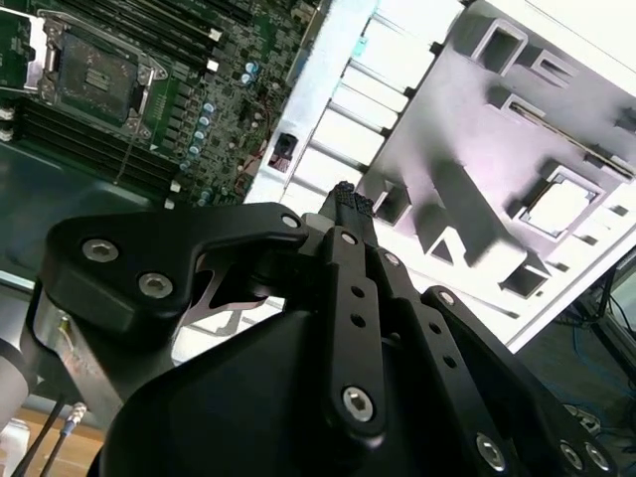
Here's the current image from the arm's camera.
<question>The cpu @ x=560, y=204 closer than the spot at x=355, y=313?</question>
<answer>No.</answer>
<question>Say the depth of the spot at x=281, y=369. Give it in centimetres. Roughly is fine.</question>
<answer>7</answer>
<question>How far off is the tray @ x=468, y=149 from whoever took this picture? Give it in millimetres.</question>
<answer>359</answer>
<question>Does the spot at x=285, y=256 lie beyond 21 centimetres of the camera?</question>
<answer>No.</answer>
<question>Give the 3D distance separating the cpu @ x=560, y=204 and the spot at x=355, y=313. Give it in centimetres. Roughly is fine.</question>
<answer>36</answer>
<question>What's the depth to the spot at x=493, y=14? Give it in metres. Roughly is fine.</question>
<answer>0.30</answer>
